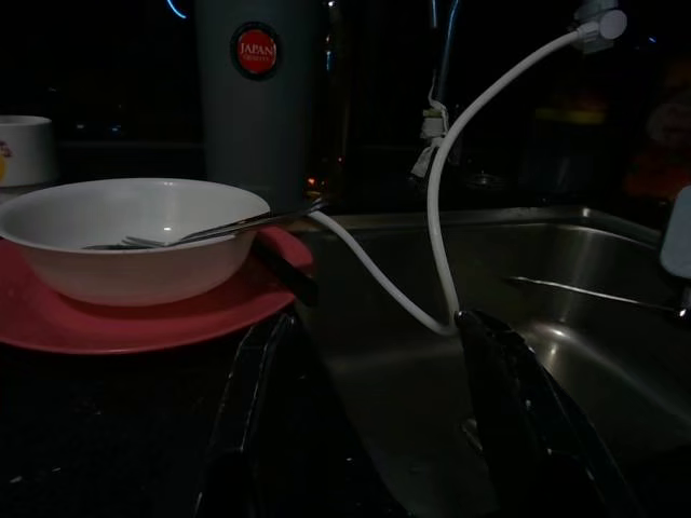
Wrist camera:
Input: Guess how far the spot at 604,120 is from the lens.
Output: approximately 0.630 meters
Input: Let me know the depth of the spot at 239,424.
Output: approximately 0.071 meters
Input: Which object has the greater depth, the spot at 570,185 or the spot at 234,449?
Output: the spot at 570,185
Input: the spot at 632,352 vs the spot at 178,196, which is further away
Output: the spot at 632,352
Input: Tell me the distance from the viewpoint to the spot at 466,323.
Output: approximately 0.104 meters
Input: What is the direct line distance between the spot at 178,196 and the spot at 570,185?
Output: approximately 0.566 meters
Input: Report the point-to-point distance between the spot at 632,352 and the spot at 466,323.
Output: approximately 0.589 meters
